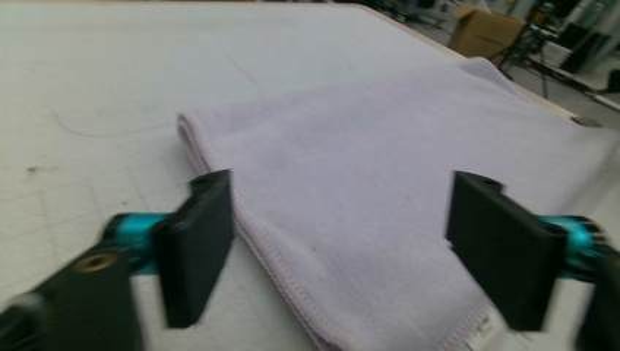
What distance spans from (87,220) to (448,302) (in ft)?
0.593

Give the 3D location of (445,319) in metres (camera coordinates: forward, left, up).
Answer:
(0.151, -0.065, -0.069)

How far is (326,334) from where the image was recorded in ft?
0.417

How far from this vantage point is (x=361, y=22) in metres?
0.492

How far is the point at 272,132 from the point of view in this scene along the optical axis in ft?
0.711

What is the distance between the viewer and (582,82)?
2657mm

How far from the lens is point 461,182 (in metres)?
0.093

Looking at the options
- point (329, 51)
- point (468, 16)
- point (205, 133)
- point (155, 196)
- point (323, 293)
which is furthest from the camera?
point (468, 16)

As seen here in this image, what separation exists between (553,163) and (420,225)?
18.4 centimetres

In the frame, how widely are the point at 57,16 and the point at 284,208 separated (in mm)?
299

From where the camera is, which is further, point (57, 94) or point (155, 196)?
point (57, 94)

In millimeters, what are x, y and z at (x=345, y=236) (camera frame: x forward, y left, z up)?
(173, -19, -33)

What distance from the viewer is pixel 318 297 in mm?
143

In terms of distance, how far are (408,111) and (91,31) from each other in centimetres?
29.9

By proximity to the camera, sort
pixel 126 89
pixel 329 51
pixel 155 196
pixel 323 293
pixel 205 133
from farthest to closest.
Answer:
1. pixel 329 51
2. pixel 126 89
3. pixel 205 133
4. pixel 155 196
5. pixel 323 293

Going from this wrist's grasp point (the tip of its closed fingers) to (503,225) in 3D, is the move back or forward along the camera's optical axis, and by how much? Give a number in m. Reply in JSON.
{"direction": "back", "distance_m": 0.038}

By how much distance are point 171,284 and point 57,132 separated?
7.04 inches

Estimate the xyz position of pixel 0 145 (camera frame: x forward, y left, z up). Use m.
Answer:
(0.172, 0.168, 0.016)

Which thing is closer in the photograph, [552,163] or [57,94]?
[57,94]

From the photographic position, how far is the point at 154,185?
0.174 meters

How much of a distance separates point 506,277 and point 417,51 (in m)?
0.436

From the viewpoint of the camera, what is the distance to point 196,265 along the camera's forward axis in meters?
0.069

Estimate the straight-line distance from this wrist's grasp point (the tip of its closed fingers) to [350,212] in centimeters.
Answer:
7.5

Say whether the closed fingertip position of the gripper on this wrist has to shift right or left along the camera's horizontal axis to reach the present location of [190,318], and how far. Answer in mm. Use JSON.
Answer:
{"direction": "left", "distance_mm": 35}

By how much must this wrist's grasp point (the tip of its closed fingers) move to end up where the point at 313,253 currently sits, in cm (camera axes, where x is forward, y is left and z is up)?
(4.7, 0.8, -3.2)

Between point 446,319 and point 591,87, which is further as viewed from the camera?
point 591,87

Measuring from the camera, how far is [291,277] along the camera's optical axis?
14.4 centimetres
